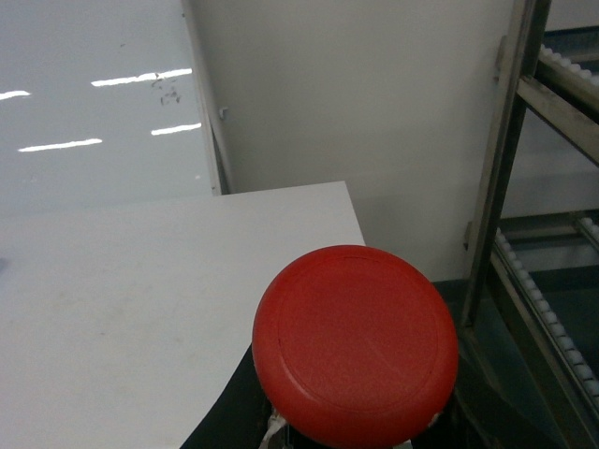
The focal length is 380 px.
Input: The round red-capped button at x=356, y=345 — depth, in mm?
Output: 63 millimetres
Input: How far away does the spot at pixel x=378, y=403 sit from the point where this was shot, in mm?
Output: 59 millimetres
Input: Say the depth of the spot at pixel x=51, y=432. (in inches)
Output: 14.6 inches
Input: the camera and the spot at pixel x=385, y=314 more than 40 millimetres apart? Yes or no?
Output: Yes
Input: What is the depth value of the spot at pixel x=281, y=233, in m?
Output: 0.602 metres
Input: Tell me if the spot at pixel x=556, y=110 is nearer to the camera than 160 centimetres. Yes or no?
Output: Yes
